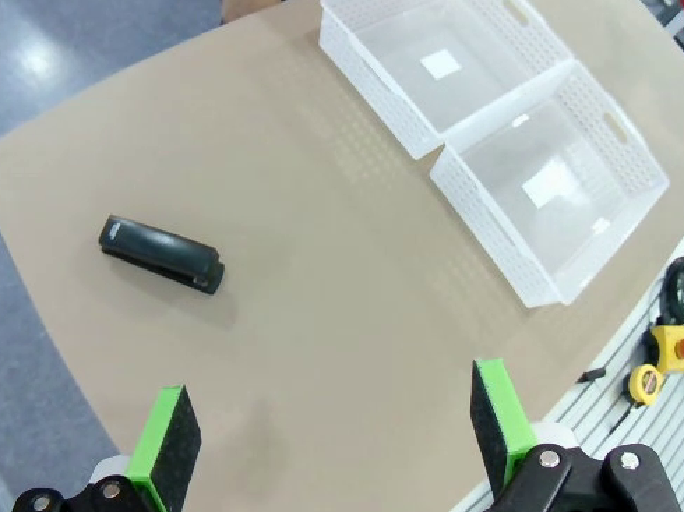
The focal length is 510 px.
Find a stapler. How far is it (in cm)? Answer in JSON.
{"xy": [161, 253], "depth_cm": 43.4}
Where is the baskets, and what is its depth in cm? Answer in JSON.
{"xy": [501, 236], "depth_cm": 50.0}
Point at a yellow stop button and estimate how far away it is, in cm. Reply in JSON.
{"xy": [669, 355], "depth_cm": 63.9}
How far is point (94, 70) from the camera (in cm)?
157.3
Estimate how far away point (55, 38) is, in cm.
159.7
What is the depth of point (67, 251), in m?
0.472
